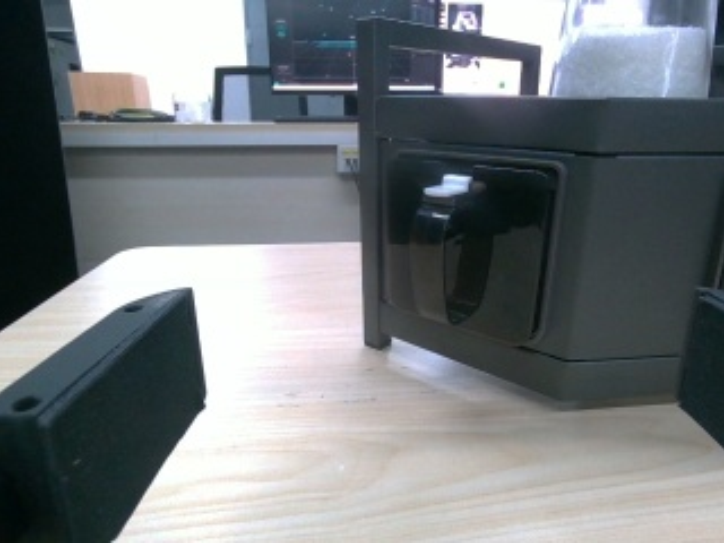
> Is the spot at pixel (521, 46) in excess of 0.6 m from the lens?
no
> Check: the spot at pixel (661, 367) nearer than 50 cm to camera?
yes
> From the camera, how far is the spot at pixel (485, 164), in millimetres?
Around 206 mm.
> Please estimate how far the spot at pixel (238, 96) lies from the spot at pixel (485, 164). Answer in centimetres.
Looks like 223.9 cm.
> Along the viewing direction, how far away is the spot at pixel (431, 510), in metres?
0.165 m, roughly.
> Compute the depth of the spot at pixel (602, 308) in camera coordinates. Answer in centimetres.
Somewhere near 20.0 cm.
